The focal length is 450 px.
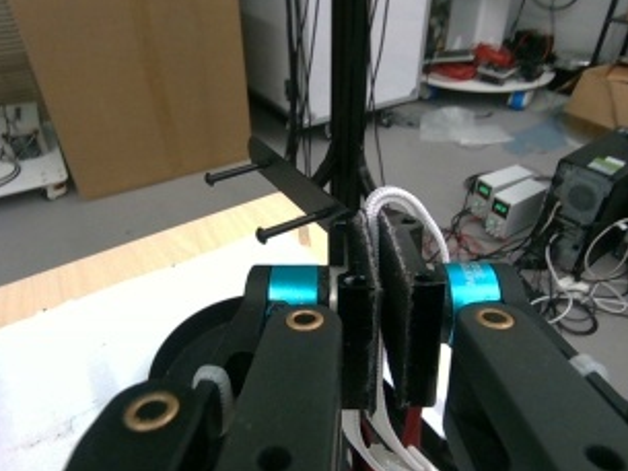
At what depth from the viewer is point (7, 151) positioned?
6.323 ft

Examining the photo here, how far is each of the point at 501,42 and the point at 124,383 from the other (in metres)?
3.109

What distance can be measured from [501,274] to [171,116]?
6.185 ft

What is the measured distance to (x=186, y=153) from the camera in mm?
1918

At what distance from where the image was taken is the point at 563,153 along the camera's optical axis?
217.1cm

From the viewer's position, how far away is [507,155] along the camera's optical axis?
215.7 centimetres

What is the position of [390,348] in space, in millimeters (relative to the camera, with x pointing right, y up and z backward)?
(16, -23, -92)

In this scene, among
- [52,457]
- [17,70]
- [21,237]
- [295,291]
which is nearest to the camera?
[295,291]

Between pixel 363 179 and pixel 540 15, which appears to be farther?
pixel 540 15

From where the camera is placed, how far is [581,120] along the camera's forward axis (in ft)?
7.688

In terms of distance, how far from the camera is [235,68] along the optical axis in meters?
1.832

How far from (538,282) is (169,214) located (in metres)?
1.337

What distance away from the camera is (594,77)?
2184mm

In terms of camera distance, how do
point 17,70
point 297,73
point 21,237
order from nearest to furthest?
point 297,73 < point 21,237 < point 17,70

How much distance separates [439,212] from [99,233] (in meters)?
1.300

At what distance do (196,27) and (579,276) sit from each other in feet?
5.250

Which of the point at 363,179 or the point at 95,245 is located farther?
the point at 95,245

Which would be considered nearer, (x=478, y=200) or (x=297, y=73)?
(x=297, y=73)

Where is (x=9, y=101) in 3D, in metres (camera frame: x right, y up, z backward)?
(-1.428, 0.629, -2.115)

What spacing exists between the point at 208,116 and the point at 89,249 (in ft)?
2.355

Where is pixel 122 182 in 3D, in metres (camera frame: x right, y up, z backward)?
(-0.783, 0.220, -1.849)

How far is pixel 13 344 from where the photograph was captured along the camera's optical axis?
16.28 inches

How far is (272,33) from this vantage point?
2.161 m
